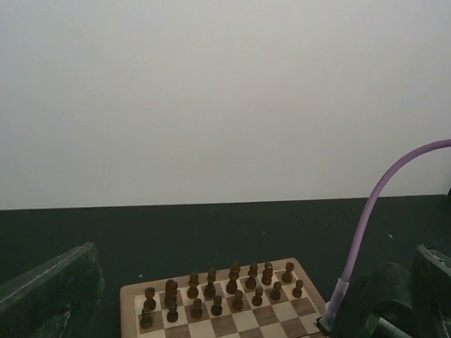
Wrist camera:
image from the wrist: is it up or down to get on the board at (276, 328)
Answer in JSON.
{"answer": "down"}
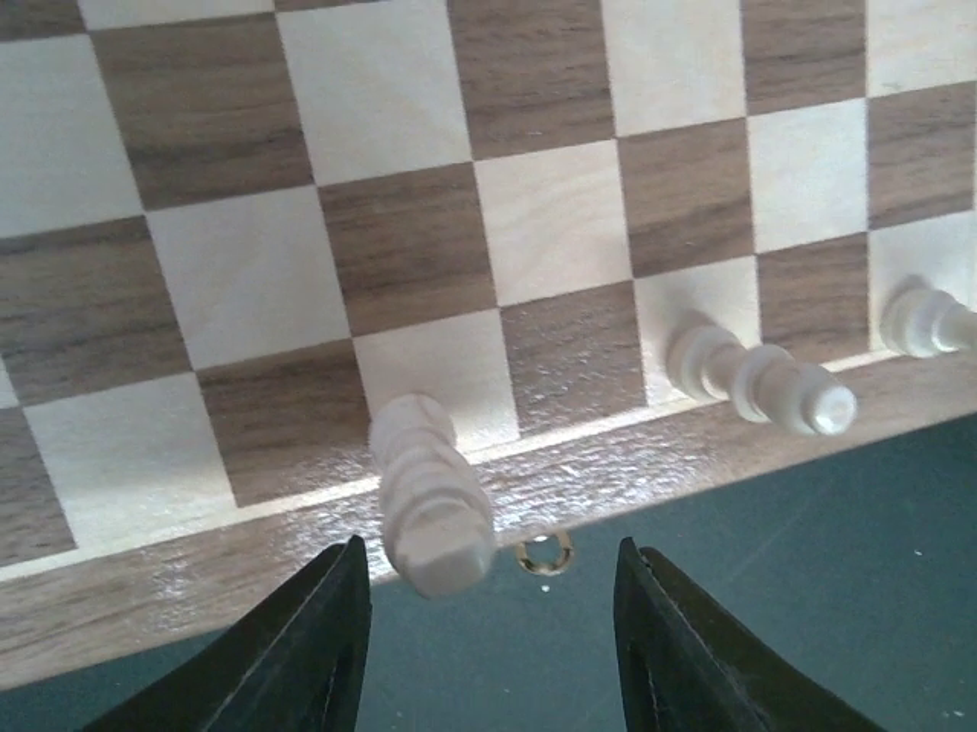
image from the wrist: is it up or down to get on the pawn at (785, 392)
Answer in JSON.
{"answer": "up"}
